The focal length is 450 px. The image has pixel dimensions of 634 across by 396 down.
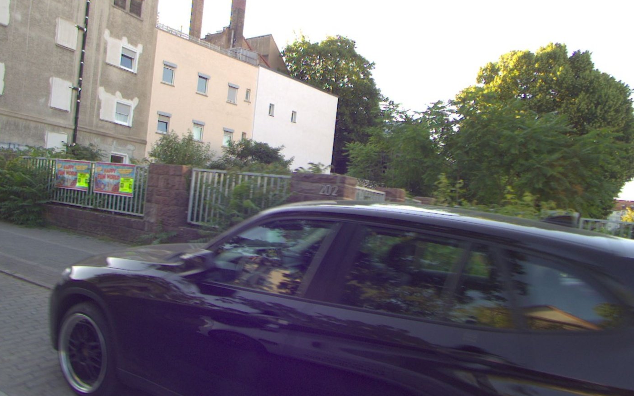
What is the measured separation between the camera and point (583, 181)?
559 inches

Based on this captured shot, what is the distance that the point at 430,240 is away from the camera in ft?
6.90

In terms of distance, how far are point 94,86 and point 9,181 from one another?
19.5 m

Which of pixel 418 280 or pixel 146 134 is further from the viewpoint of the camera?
pixel 146 134

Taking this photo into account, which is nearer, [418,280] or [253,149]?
[418,280]

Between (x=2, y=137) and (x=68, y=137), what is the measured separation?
3.86 meters

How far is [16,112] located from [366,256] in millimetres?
28148

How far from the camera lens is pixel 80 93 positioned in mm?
27358

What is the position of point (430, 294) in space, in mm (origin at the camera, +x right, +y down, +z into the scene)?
(848, 707, 3453)

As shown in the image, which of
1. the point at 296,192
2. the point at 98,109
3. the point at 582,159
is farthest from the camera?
the point at 98,109

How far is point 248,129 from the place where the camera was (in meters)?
39.3

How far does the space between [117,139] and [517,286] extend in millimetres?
31938

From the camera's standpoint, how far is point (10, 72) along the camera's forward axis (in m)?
23.8

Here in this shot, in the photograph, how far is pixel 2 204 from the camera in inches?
428

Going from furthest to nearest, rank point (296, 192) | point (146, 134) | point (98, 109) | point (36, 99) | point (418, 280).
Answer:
point (146, 134)
point (98, 109)
point (36, 99)
point (296, 192)
point (418, 280)

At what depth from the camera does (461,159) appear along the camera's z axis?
14.3 metres

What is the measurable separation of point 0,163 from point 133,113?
69.2 ft

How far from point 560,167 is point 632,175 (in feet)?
117

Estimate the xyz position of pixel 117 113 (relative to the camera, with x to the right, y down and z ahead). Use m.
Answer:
(-13.82, -5.63, 30.04)

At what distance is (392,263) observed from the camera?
311 centimetres

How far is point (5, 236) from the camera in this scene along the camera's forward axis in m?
8.99

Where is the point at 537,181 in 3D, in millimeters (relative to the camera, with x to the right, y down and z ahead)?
(6182, -450, 13261)
